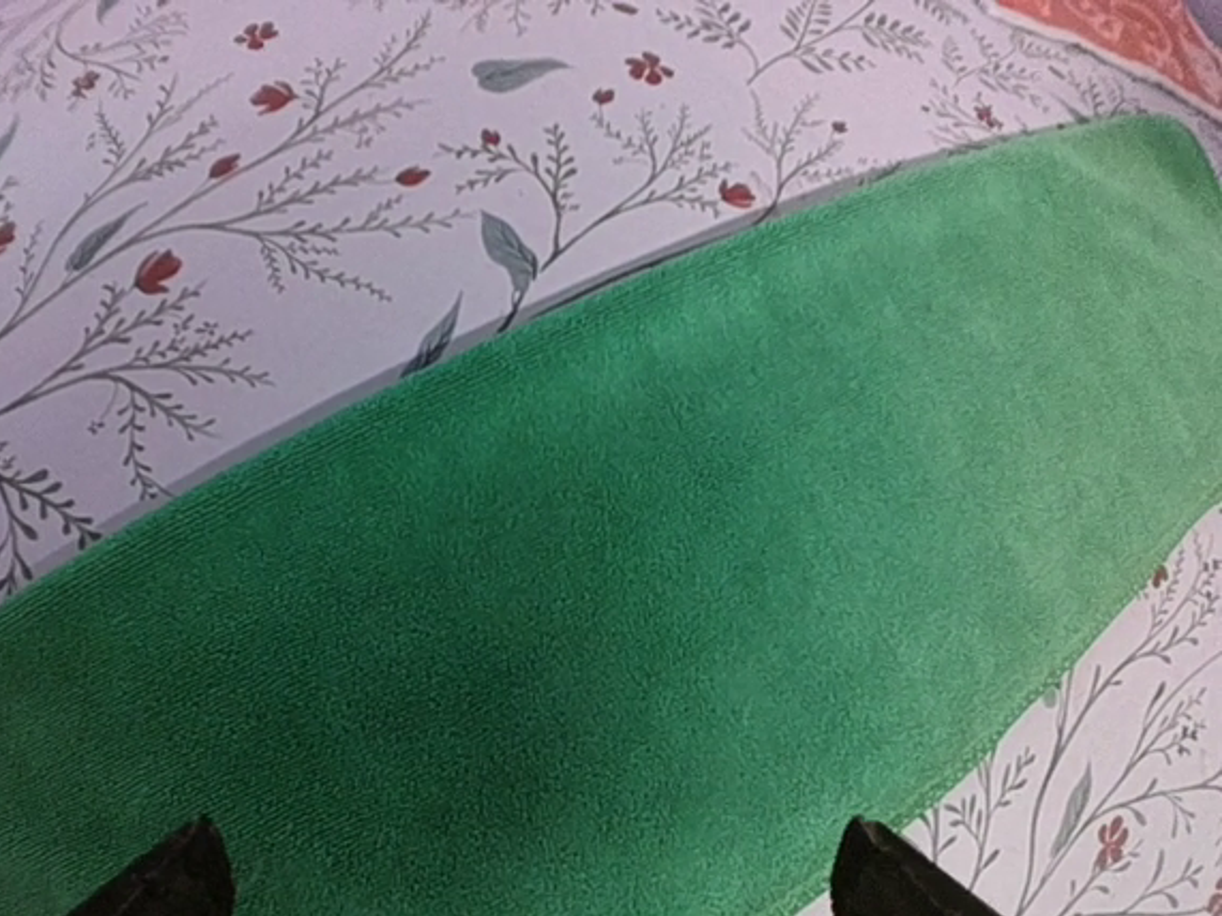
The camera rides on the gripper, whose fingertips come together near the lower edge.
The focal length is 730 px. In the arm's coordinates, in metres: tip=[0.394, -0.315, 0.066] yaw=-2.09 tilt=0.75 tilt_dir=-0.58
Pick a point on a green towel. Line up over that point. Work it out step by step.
Green towel: pixel (533, 664)
Spot straight below the gripper: (519, 823)
Gap right in the picture ≈ 0.003 m
Gap up in the picture ≈ 0.035 m
Picture right, in the arm's axes = (cos(yaw), sin(yaw)) = (cos(-2.09), sin(-2.09)) = (-0.496, -0.868)
Picture up, in the arm's axes = (-sin(yaw), cos(yaw)) = (0.868, -0.496)
Move = gap right × picture right + gap up × picture up = 0.003 × (-0.496, -0.868) + 0.035 × (0.868, -0.496) = (0.029, -0.020) m
Goal = tip + move = (0.394, -0.315) + (0.029, -0.020) = (0.423, -0.335) m
Length of the move = √(0.029² + (-0.020)²) = 0.035 m
Lined up to begin with (within 0.02 m)? 0.035 ≥ 0.02, so no
